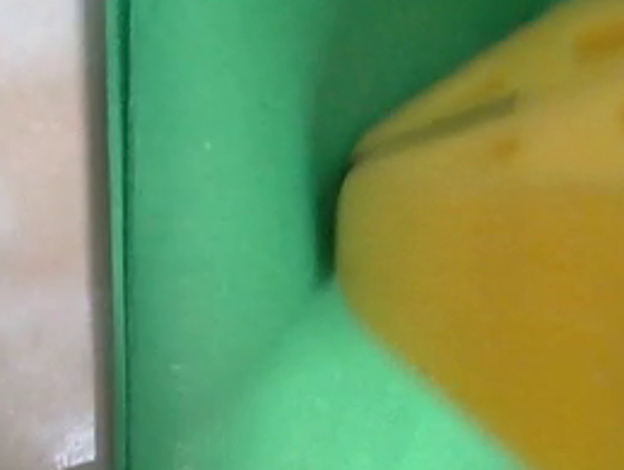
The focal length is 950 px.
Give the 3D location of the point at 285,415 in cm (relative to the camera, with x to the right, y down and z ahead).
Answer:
(-0.3, 1.7, 8.9)

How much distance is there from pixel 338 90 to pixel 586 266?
3.2 centimetres

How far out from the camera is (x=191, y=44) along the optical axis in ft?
0.254

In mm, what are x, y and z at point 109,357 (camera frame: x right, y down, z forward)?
(-17, 10, 76)

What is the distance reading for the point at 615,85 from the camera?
79 mm

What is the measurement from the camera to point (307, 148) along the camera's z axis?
0.088m

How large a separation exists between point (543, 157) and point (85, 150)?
35 mm

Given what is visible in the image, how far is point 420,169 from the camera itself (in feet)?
0.258

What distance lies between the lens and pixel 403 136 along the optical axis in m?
0.086

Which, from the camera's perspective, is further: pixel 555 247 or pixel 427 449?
pixel 427 449

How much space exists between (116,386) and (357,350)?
0.027 metres

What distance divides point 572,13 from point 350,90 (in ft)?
0.082

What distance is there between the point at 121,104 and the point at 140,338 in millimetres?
19

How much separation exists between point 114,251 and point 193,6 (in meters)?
0.020

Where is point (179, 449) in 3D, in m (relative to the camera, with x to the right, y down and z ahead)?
(-0.012, 0.019, 0.081)

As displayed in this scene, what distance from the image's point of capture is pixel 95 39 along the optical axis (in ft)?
0.240

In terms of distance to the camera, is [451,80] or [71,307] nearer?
[71,307]

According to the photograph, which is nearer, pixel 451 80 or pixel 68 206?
pixel 68 206

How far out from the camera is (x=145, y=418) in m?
0.078

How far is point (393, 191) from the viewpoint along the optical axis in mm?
80

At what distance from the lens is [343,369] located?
3.68 inches
